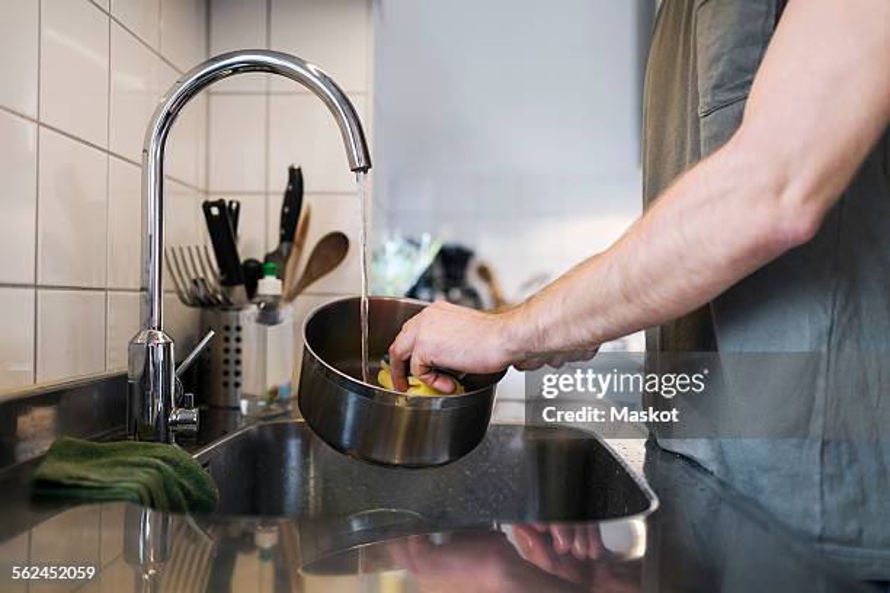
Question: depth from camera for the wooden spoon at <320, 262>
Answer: About 52.7 inches

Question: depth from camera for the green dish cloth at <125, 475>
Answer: About 33.0 inches

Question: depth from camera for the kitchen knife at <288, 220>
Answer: About 52.0 inches

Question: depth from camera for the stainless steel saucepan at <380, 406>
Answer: About 35.2 inches

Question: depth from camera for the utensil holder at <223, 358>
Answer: About 50.0 inches

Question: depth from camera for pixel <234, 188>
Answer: About 54.7 inches

